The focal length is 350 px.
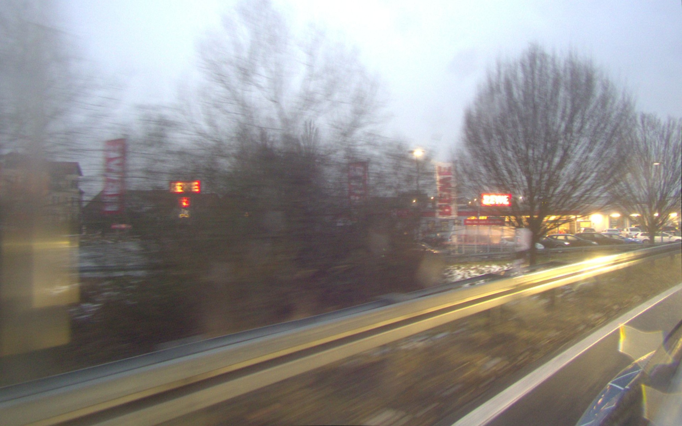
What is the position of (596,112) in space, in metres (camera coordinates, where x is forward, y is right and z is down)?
(11.81, 8.69, -3.11)

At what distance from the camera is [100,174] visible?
6.60 meters

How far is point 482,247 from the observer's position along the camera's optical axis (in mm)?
29857

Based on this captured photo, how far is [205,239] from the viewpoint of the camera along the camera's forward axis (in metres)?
3.45

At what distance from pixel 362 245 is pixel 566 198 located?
437 inches

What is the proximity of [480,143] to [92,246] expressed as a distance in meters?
11.2

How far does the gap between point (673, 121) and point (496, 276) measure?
40.0ft

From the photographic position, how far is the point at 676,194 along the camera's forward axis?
18855 millimetres

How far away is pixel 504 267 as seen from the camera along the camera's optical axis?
76.7 ft

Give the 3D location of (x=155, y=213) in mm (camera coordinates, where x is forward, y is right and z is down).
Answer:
(4374, -2250, 60)

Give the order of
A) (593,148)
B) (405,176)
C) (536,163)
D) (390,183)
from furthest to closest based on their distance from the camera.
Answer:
1. (536,163)
2. (593,148)
3. (405,176)
4. (390,183)

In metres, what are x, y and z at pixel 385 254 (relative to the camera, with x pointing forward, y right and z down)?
(5.70, 0.80, 0.71)

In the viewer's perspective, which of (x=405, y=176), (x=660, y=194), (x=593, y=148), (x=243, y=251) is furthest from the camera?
(x=660, y=194)

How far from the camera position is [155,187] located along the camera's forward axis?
15.2ft

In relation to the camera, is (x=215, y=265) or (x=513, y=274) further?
(x=513, y=274)

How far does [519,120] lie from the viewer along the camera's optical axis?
11.7 metres

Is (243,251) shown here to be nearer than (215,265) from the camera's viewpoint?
Yes

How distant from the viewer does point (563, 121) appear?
10.6m

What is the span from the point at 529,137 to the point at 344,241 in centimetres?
730

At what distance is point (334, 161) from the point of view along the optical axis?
5816 millimetres

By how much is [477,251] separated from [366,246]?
26417 mm

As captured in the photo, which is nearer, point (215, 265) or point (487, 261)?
point (215, 265)

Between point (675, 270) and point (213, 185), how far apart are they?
11498mm
